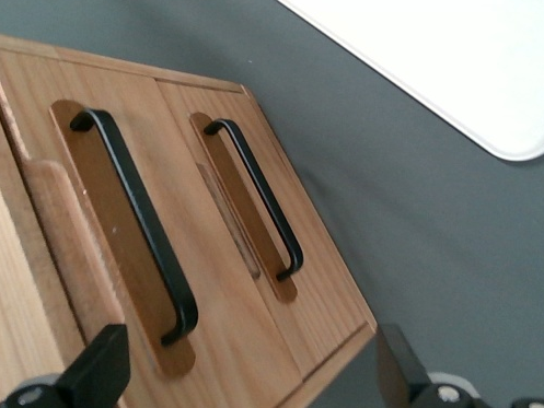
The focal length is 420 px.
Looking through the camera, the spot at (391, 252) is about 465 millimetres away.
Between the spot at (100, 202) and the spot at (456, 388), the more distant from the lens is the spot at (100, 202).
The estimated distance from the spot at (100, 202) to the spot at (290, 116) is 294 millimetres.
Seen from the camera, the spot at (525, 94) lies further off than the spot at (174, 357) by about 109 millimetres.
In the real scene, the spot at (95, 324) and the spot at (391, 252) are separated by 321 millimetres, point to point.
